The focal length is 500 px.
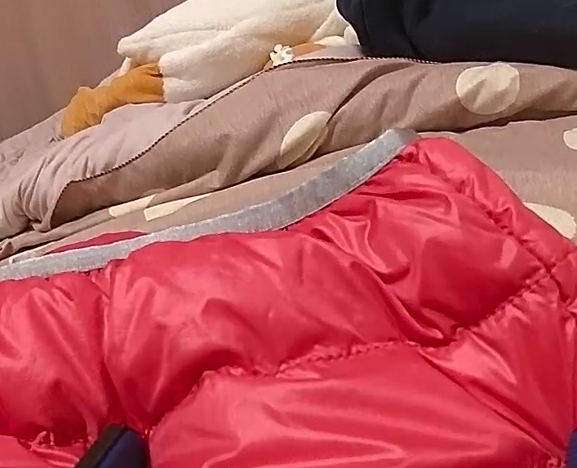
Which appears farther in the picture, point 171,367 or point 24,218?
point 24,218

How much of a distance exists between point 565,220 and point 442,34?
0.302m

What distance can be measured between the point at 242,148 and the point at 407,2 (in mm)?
239

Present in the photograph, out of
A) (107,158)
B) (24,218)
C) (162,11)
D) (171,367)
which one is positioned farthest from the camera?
(162,11)

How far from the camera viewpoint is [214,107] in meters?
0.492

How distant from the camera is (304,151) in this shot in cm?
47.9

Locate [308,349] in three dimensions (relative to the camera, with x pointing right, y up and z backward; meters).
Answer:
(0.005, -0.029, -0.123)

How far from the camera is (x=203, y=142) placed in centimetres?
48.3

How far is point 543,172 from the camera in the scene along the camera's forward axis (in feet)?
1.073

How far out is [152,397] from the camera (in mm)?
122

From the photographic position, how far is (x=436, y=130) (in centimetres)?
46.4

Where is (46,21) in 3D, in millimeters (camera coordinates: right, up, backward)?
(-753, 659, -1316)

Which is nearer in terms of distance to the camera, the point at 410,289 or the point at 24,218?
the point at 410,289

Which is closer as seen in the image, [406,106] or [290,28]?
[406,106]

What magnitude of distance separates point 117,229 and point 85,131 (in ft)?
0.755

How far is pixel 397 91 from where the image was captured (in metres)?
0.466

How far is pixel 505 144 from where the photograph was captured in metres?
0.399

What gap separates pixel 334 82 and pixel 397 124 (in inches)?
2.92

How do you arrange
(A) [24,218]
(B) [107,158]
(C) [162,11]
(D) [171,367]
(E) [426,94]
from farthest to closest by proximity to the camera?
(C) [162,11] > (A) [24,218] > (B) [107,158] > (E) [426,94] > (D) [171,367]

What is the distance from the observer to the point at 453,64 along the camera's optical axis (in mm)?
477

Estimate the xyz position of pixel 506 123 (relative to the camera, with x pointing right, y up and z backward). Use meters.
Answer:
(0.208, 0.112, -0.450)

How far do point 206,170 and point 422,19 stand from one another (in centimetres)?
27.7

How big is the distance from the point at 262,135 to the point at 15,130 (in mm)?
1351
